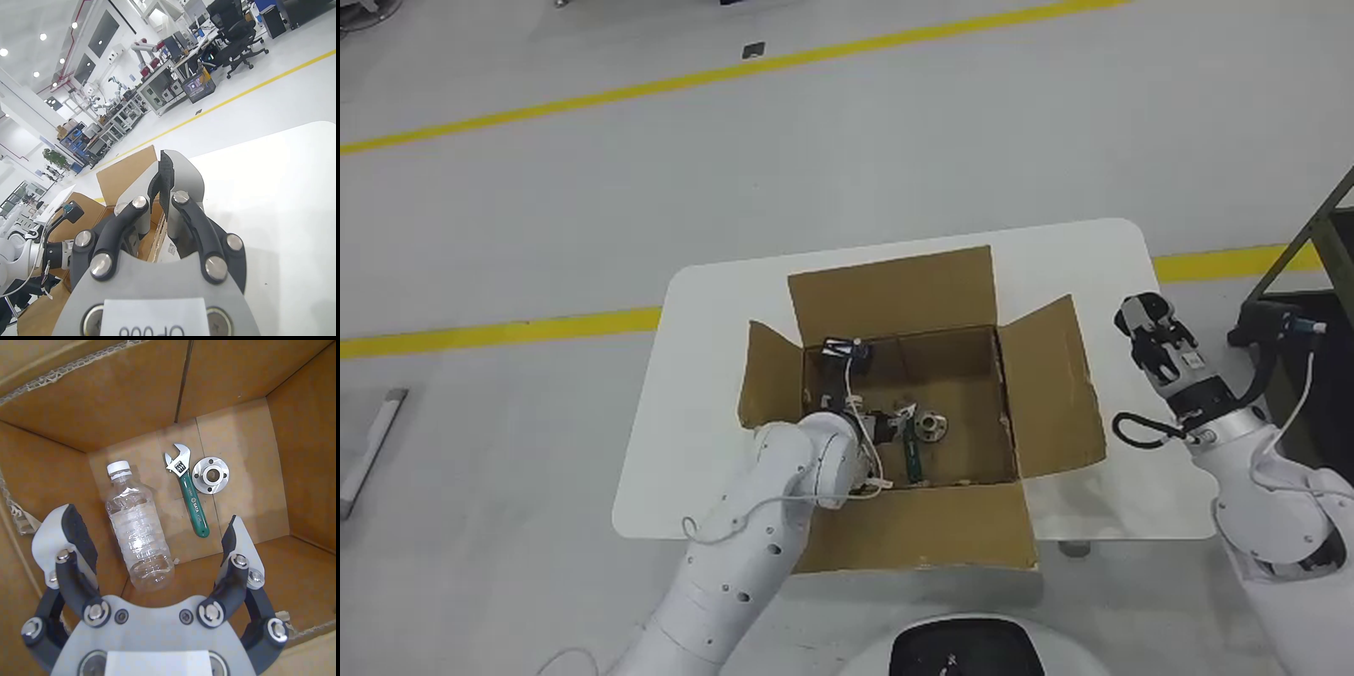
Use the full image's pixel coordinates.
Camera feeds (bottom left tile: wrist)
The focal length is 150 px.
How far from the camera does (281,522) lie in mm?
552

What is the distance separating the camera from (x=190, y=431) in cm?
52.2

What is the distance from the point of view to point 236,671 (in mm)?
61

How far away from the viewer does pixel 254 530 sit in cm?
55.2

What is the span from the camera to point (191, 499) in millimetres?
514
